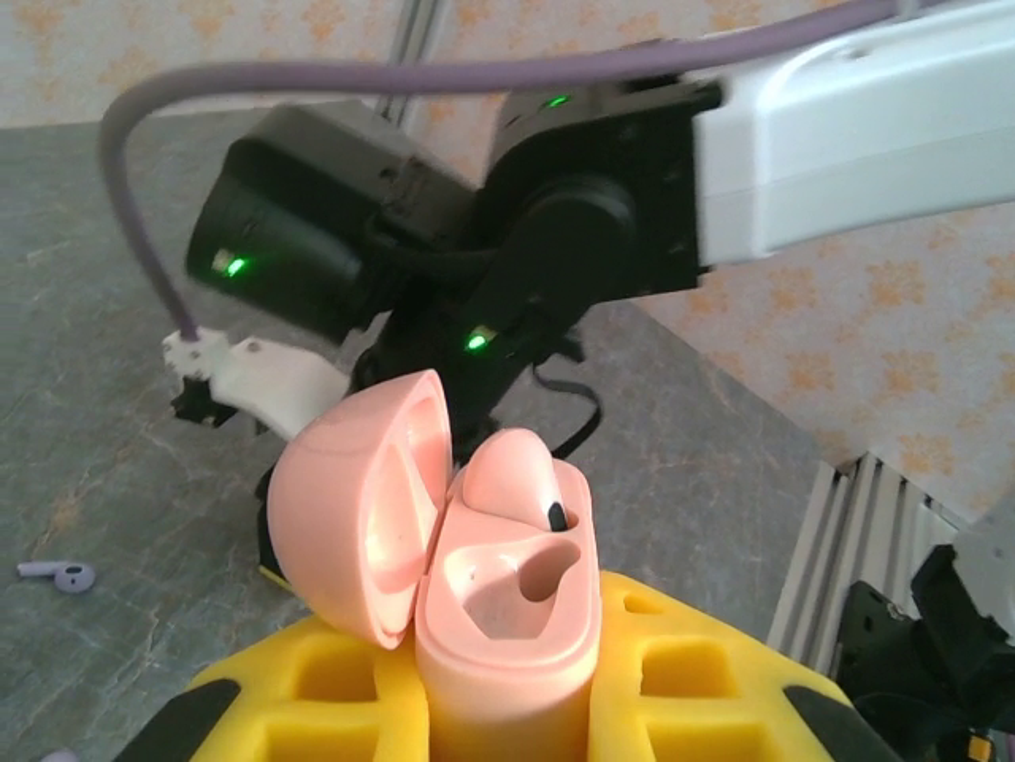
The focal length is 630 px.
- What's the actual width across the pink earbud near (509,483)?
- Looks like 1.2 cm.
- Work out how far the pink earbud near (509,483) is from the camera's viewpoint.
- Around 8.3 cm.
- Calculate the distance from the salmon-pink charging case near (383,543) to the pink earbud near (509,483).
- 2.0 cm
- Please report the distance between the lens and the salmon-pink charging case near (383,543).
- I'd estimate 6.9 cm.
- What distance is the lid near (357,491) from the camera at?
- Roughly 6.1 cm from the viewpoint.
